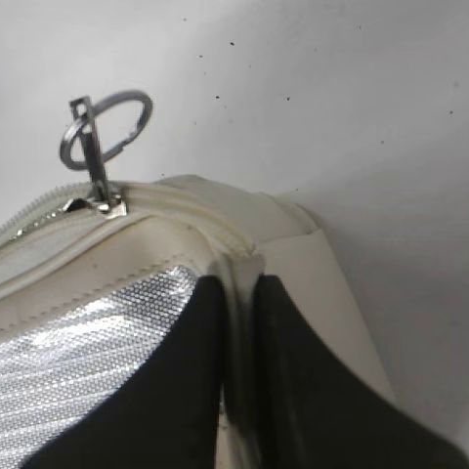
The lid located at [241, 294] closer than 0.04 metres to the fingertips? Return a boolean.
True
